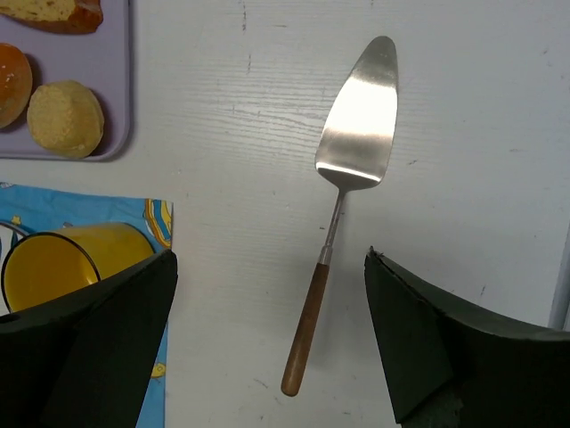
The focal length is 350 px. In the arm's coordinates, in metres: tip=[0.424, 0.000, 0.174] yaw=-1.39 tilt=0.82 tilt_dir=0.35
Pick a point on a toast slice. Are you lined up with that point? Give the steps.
Toast slice: pixel (68, 17)
Where the gripper would land if lowered straight down: (311, 223)
Offset right in the image ≈ -0.205 m
Offset up in the image ≈ 0.175 m
Image right, in the arm's axes = (cos(yaw), sin(yaw)) = (cos(-1.39), sin(-1.39)) = (0.180, -0.984)
Image up, in the arm's axes = (-sin(yaw), cos(yaw)) = (0.984, 0.180)
Move = offset right × image right + offset up × image up = -0.205 × (0.180, -0.984) + 0.175 × (0.984, 0.180) = (0.135, 0.233) m
New position = tip + move = (0.424, 0.000) + (0.135, 0.233) = (0.559, 0.233) m
Length of the move = √(0.135² + 0.233²) = 0.269 m
Lined up (within 0.02 m)? 0.269 ≥ 0.02, so no
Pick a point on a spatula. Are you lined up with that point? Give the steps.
Spatula: pixel (353, 152)
Where the gripper would land if lowered straight down: (311, 223)
Offset right in the image ≈ 0.034 m
Offset up in the image ≈ 0.061 m
Image right, in the arm's axes = (cos(yaw), sin(yaw)) = (cos(-1.39), sin(-1.39)) = (0.180, -0.984)
Image up, in the arm's axes = (-sin(yaw), cos(yaw)) = (0.984, 0.180)
Move = offset right × image right + offset up × image up = 0.034 × (0.180, -0.984) + 0.061 × (0.984, 0.180) = (0.066, -0.022) m
New position = tip + move = (0.424, 0.000) + (0.066, -0.022) = (0.490, -0.022) m
Length of the move = √(0.066² + (-0.022)²) = 0.070 m
Lined up (within 0.02 m)? 0.070 ≥ 0.02, so no
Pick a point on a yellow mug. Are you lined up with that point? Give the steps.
Yellow mug: pixel (48, 265)
Where the gripper would land if lowered straight down: (311, 223)
Offset right in the image ≈ -0.222 m
Offset up in the image ≈ -0.037 m
Image right, in the arm's axes = (cos(yaw), sin(yaw)) = (cos(-1.39), sin(-1.39)) = (0.180, -0.984)
Image up, in the arm's axes = (-sin(yaw), cos(yaw)) = (0.984, 0.180)
Move = offset right × image right + offset up × image up = -0.222 × (0.180, -0.984) + (-0.037) × (0.984, 0.180) = (-0.076, 0.212) m
New position = tip + move = (0.424, 0.000) + (-0.076, 0.212) = (0.348, 0.212) m
Length of the move = √((-0.076)² + 0.212²) = 0.225 m
Lined up (within 0.02 m)? 0.225 ≥ 0.02, so no
